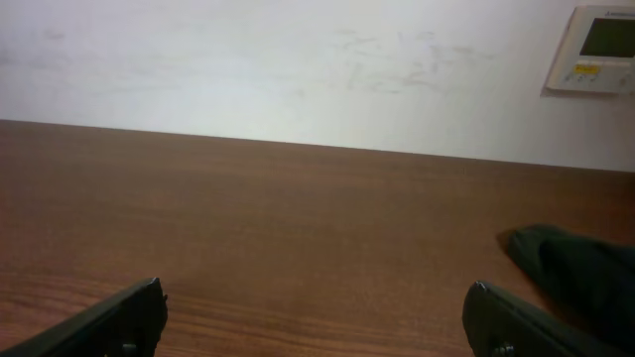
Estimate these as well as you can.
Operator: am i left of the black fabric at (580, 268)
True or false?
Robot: True
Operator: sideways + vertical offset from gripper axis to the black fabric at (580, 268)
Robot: Go 25.7 cm right and 13.7 cm down.
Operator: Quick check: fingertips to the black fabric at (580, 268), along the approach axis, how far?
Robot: 17.5 cm or so.
